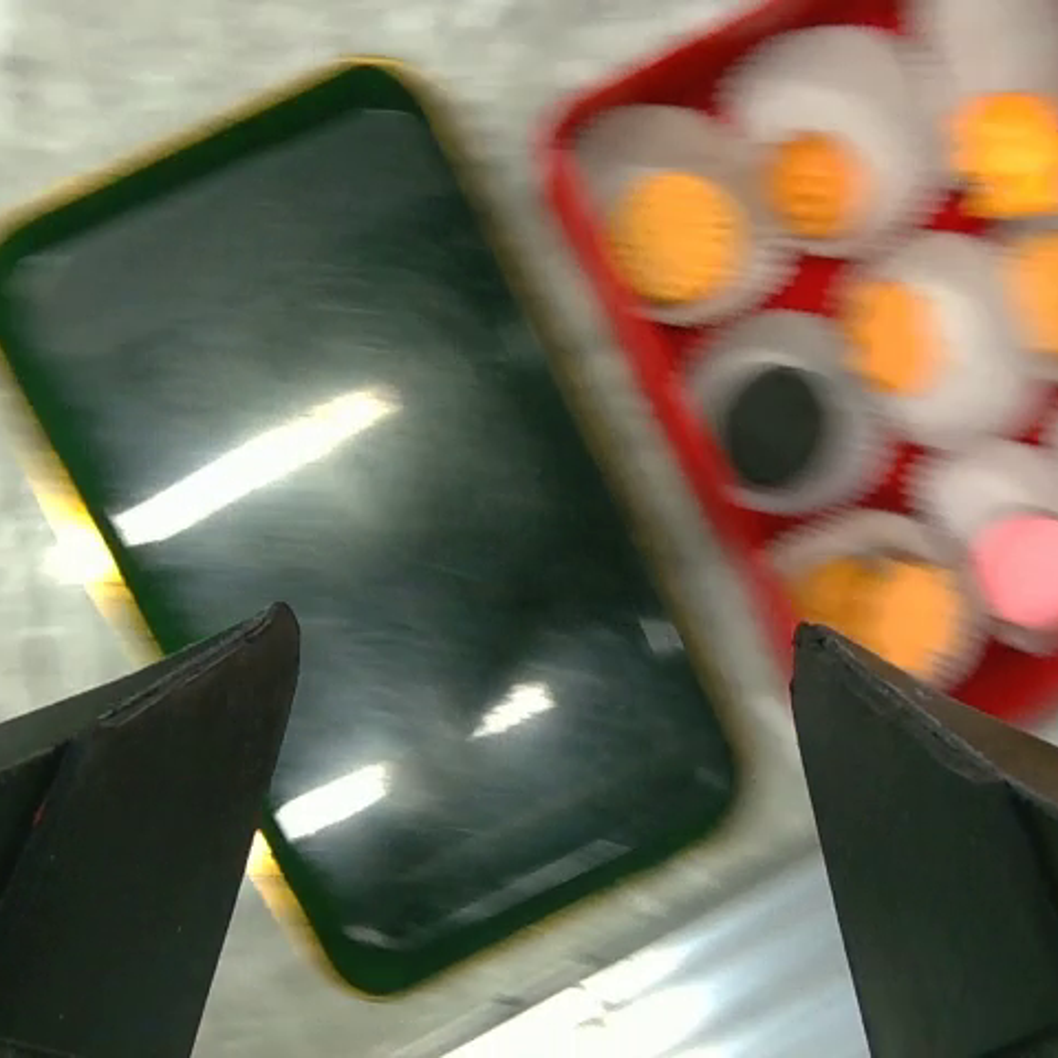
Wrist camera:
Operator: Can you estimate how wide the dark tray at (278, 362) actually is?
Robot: The physical width of the dark tray at (278, 362) comes out to 17.7 centimeters.
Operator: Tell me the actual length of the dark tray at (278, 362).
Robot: The physical length of the dark tray at (278, 362) comes to roughly 31.5 centimeters.
